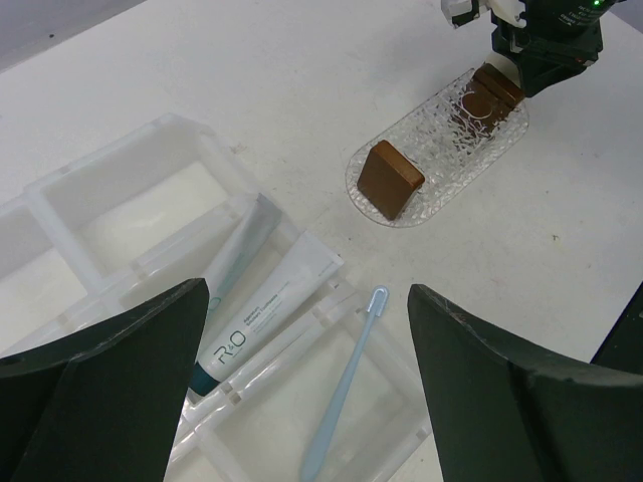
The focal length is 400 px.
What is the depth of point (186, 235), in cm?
33.1
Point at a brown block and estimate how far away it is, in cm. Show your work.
Position in the image: (389, 180)
Edge pixels: (367, 160), (408, 199)
Span in pixels = sqrt((408 - 367)^2 + (199 - 160)^2) = 57 px
Real span: about 5.7 cm
Distance = focal length * real span / span in pixels = 400 * 5.7 / 57 = 40.0 cm
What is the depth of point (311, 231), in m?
0.43
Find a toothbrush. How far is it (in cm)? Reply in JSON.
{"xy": [319, 444], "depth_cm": 34.4}
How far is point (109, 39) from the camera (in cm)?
49.2
